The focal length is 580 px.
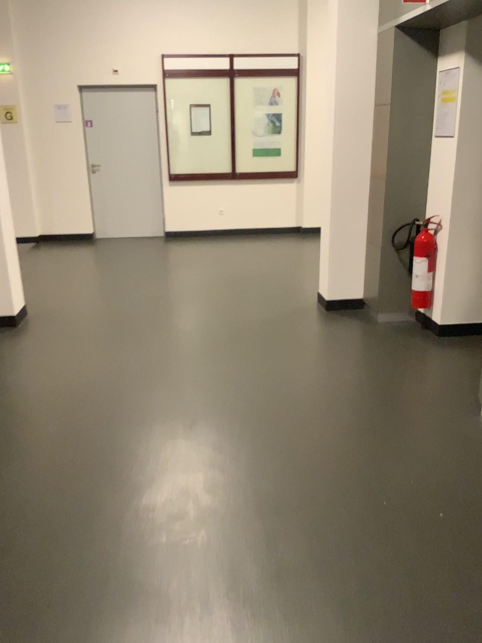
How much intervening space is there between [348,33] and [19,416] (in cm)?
343

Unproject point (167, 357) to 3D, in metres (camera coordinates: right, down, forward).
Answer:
(-0.49, 0.24, 3.87)

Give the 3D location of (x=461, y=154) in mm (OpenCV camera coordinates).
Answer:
(1432, -1084, 3735)

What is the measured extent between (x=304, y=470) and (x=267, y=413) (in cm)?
57

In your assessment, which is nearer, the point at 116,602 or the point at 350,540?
the point at 116,602

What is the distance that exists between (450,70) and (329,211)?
4.26ft

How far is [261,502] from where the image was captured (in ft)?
7.72

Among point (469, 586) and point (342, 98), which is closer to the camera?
point (469, 586)

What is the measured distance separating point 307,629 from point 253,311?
10.4ft

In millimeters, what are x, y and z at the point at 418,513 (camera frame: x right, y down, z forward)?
(691, 748, 2261)

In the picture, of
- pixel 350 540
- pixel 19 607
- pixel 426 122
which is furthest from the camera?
pixel 426 122

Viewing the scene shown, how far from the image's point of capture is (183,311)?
4.80m

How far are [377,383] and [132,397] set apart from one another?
1.43 metres

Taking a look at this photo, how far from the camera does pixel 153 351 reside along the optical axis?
3965 millimetres

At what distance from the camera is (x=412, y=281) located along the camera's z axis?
419cm

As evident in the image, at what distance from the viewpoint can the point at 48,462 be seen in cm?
266

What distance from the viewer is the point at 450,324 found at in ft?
13.4

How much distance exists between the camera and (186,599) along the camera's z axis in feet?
6.13

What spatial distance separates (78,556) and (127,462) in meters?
0.63

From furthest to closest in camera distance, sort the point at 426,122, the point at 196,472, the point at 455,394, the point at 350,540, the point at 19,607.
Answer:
1. the point at 426,122
2. the point at 455,394
3. the point at 196,472
4. the point at 350,540
5. the point at 19,607

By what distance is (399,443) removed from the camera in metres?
2.77

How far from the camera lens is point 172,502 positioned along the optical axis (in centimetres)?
236
